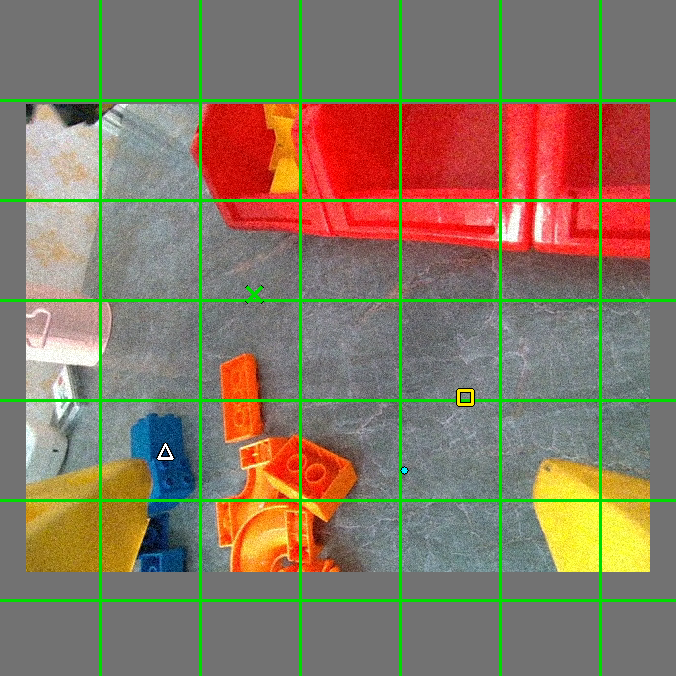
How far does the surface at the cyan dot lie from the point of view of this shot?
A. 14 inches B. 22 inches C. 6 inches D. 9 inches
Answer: D
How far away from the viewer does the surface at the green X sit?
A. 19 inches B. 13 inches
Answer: B
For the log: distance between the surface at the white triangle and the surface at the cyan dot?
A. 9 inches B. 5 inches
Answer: A
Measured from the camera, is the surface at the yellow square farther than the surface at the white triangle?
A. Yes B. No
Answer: B
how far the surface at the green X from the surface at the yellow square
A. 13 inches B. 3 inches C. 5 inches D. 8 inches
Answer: D
